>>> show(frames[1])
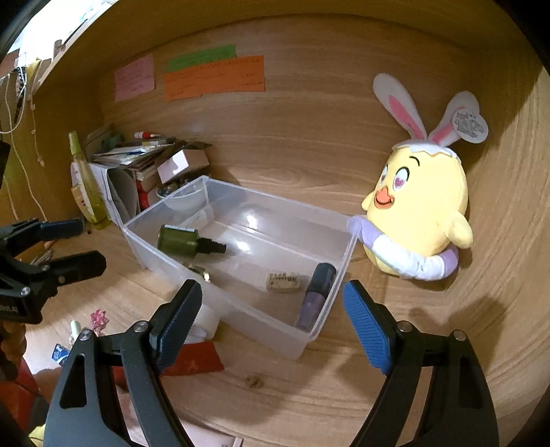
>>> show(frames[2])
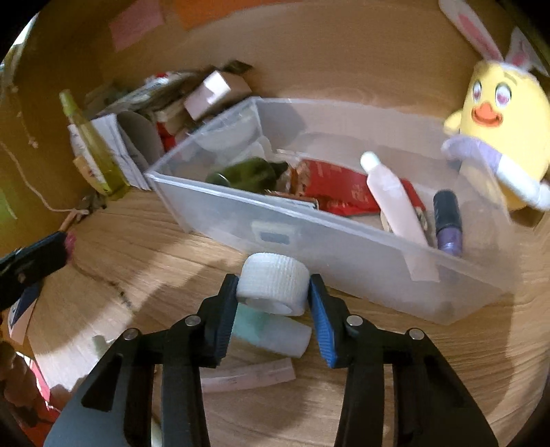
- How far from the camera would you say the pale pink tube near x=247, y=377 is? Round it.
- 10 centimeters.
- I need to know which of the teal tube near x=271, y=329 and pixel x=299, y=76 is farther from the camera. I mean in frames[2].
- Pixel x=299, y=76.
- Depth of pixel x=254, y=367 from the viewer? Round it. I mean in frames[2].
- 11 centimeters.
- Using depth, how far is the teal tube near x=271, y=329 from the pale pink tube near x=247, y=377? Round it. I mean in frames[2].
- 3 centimeters.
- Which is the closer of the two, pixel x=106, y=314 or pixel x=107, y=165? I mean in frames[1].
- Pixel x=106, y=314.
